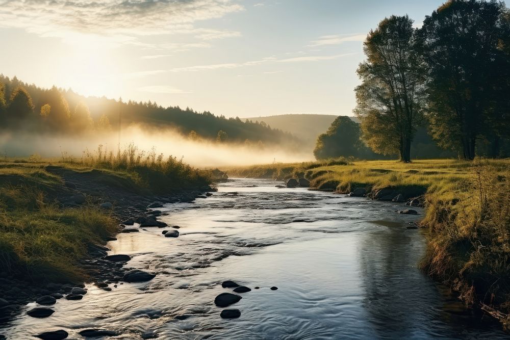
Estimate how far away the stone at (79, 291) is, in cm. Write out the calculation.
Opposite edges: (70, 290), (87, 291)
Real size ≈ 36.9 cm
Size in the image = sqrt((87 - 70)^2 + (291 - 290)^2) = 17 px
Focal length ≈ 440 px
Depth = focal length * real size / size in the image = 440 * 36.9 / 17 = 955.1 cm
